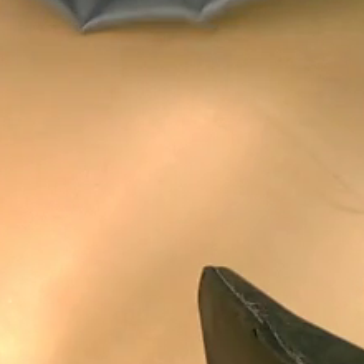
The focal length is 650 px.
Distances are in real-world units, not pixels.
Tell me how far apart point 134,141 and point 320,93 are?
0.312 ft

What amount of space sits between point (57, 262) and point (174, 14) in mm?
133

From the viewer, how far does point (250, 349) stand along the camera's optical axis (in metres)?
0.121

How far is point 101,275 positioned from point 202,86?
0.106 metres

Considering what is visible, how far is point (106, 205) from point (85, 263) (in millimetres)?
30

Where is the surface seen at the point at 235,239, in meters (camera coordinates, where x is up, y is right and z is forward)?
(-0.028, 0.025, 0.320)

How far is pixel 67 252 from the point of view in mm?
310

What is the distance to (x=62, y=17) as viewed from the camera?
1.074 feet

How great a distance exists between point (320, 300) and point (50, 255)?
131 mm

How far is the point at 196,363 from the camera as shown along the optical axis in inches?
12.18

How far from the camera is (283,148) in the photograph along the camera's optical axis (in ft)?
1.081

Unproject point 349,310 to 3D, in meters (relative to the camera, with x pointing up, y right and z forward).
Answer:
(-0.062, 0.079, 0.321)

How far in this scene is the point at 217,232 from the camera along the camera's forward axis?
0.320 m

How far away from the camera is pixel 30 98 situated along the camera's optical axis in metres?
0.320

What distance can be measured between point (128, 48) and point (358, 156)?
12.5cm

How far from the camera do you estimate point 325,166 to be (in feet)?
1.084

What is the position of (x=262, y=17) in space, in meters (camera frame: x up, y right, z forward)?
(0.083, 0.039, 0.339)

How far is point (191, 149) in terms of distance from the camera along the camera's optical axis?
32.5 centimetres
